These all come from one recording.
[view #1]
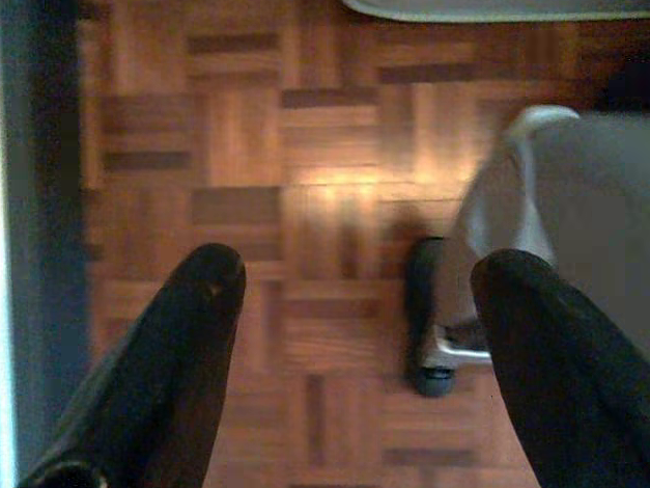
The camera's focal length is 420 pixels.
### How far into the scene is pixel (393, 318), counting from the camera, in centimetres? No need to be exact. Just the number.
57

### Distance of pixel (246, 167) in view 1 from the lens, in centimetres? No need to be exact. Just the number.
58

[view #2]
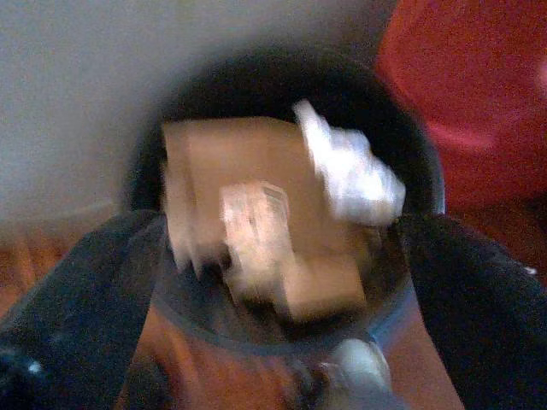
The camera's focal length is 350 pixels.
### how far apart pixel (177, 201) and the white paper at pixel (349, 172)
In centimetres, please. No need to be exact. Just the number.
19

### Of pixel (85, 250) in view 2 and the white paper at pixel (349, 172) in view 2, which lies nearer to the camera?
pixel (85, 250) in view 2

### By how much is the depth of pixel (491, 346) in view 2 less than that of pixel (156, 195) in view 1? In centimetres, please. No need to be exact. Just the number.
52

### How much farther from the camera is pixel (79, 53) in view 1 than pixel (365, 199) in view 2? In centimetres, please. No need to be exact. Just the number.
24

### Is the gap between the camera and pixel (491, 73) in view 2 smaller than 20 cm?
Nope

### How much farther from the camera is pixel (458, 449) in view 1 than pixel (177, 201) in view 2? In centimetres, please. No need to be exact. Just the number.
18

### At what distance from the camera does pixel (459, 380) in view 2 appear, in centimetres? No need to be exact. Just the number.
7

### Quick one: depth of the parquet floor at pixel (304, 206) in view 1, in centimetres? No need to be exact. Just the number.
57

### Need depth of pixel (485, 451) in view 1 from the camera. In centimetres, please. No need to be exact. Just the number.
57

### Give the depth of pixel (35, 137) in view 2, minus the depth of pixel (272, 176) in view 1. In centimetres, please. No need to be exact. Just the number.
-16

